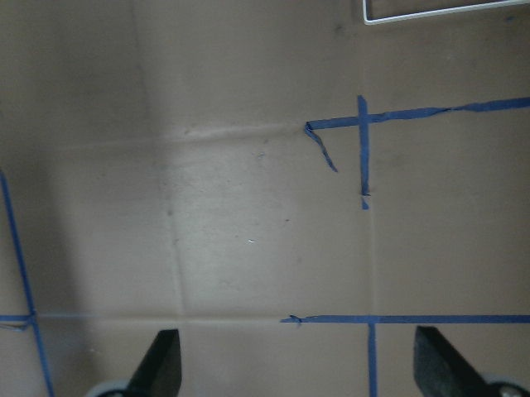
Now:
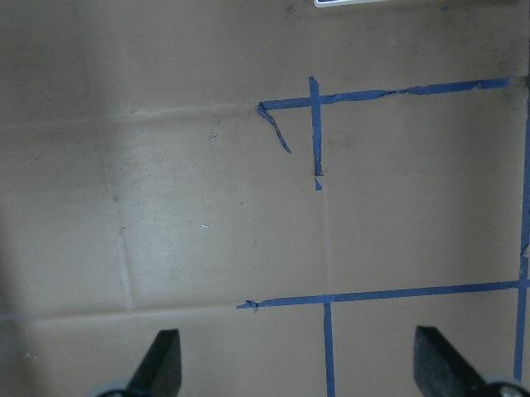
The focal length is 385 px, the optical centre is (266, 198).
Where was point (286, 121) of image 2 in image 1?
[333, 141]
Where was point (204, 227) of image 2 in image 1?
[250, 242]
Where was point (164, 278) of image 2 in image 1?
[212, 289]
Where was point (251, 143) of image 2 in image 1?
[297, 162]
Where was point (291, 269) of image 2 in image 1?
[335, 287]
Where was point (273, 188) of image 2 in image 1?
[319, 207]
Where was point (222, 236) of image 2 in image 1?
[268, 251]
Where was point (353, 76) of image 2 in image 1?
[403, 95]
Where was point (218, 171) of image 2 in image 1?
[265, 189]
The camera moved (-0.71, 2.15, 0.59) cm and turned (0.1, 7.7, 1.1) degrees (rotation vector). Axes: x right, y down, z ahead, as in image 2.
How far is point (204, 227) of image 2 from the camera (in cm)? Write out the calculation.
Match in image 1: (250, 242)
Lens distortion: small
Corrected for the turn = (250, 242) rotated by (-0.1, -7.7, -1.1) degrees = (198, 244)
Parallax in y = 244 - 227 = 17 px
Pixels from centre = 244 - 198 = 46 px
Depth = (focal length · move down - pixels from centre · move ahead) / parallax = (385 · 2.15 - 46 · 0.59) / 17 = (827.75 - 27.14) / 17 = 800.61 / 17 = 47.1 cm
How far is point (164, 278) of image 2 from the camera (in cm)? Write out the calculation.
Match in image 1: (212, 289)
Lens distortion: small
Corrected for the turn = (212, 289) rotated by (-0.1, -7.7, -1.1) degrees = (160, 294)
Parallax in y = 294 - 278 = 16 px
Pixels from centre = 294 - 198 = 96 px
Depth = (focal length · move down - pixels from centre · move ahead) / parallax = (385 · 2.15 - 96 · 0.59) / 16 = (827.75 - 56.64) / 16 = 771.11 / 16 = 48.2 cm
